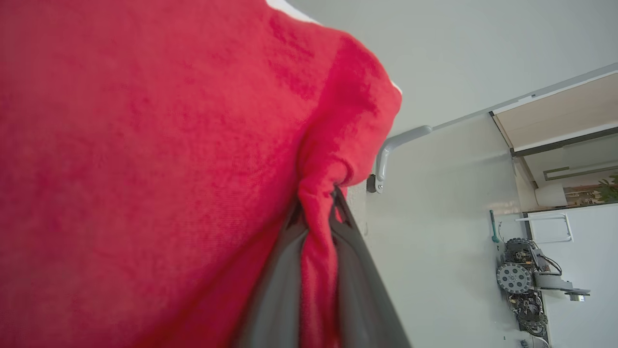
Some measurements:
**What's the camera's distance to the spot at pixel x=559, y=76? Reply in plain English.**
The picture puts the spot at pixel x=559, y=76 at a depth of 51.4 centimetres.

**Estimate the distance between the camera and the spot at pixel x=558, y=236. Reply in plain English.**
The spot at pixel x=558, y=236 lies at roughly 236.2 centimetres from the camera.

**Next, the distance between the spot at pixel x=459, y=34 and the spot at pixel x=431, y=57. Reply in plain English.**
The actual distance between the spot at pixel x=459, y=34 and the spot at pixel x=431, y=57 is close to 6.9 centimetres.

**Find the difference in distance from the camera, the spot at pixel x=547, y=144 versus the spot at pixel x=459, y=34. Reply in plain English.**
The difference in camera distance, the spot at pixel x=547, y=144 minus the spot at pixel x=459, y=34, is 251.7 centimetres.

**Based on this photo, what's the distance between the spot at pixel x=558, y=236 and the spot at pixel x=559, y=76? Reply in plain English.**
The distance separating the spot at pixel x=558, y=236 and the spot at pixel x=559, y=76 is roughly 288.2 centimetres.

**Distance of the spot at pixel x=553, y=169 relative to the spot at pixel x=451, y=80? Reply in plain English.**
The actual distance between the spot at pixel x=451, y=80 and the spot at pixel x=553, y=169 is close to 418.5 centimetres.

